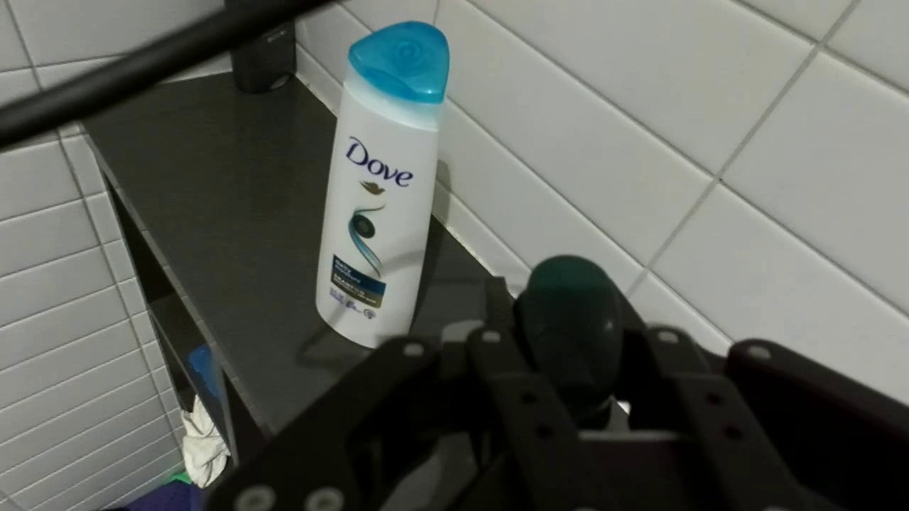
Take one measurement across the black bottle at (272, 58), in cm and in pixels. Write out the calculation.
True span ≈ 7.1 cm
Edge pixels: (233, 78), (295, 48)
Span in the image = √((295 - 233)² + (78 - 48)²) = 69 px
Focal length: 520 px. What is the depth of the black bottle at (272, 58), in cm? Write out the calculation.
Distance from the camera = focal length · true span / span in the image = 520 · 7.1 / 69 = 53.5 cm
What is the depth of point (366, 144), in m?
0.26
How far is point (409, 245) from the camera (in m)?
0.30
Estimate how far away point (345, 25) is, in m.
0.49
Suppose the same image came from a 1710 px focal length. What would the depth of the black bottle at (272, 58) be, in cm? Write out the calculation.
Distance from the camera = focal length · true span / span in the image = 1710 · 7.1 / 69 = 176.0 cm
